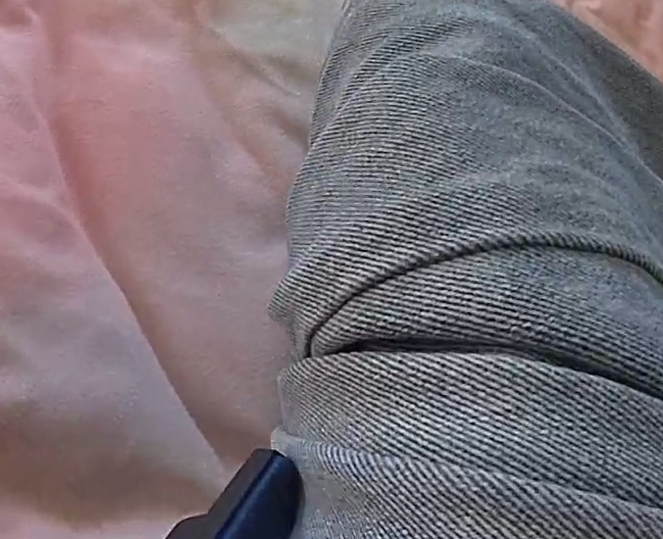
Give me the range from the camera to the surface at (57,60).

That's 175 millimetres.

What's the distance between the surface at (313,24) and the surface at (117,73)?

About 84 millimetres, straight-line.

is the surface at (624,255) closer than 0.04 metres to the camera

no

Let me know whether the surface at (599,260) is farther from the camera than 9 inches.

no

